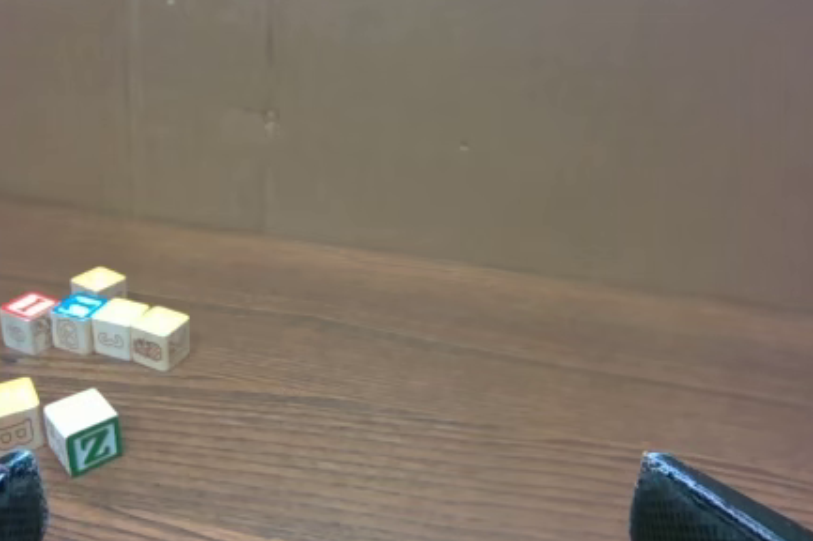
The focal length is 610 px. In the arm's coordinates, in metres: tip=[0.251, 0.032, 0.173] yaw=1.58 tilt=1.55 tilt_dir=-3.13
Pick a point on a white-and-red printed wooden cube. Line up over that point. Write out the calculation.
White-and-red printed wooden cube: at (25, 320)
Spot straight below the gripper: below the picture
Offset right in the picture ~ -0.200 m
Offset up in the picture ~ 0.284 m
Picture right, in the arm's axes = (cos(yaw), sin(yaw)) = (cos(1.58), sin(1.58)) = (-0.009, 1.000)
Picture up, in the arm's axes = (-sin(yaw), cos(yaw)) = (-1.000, -0.009)
Move = offset right * picture right + offset up * picture up = -0.200 * (-0.009, 1.000) + 0.284 * (-1.000, -0.009) = (-0.282, -0.203) m
New position = tip + move = (0.251, 0.032) + (-0.282, -0.203) = (-0.031, -0.171) m
Distance to move = sqrt((-0.282)**2 + (-0.203)**2) = 0.347 m
Lined up before the move (within 0.02 m)? 0.347 >= 0.02, so no
